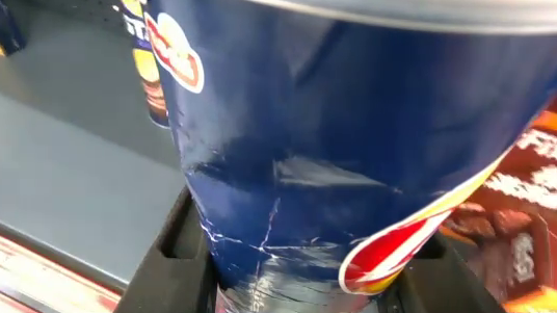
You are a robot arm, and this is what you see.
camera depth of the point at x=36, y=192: 31.9 centimetres.
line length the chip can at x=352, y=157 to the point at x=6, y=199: 37.6 centimetres.
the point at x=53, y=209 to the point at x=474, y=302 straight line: 34.9 centimetres.
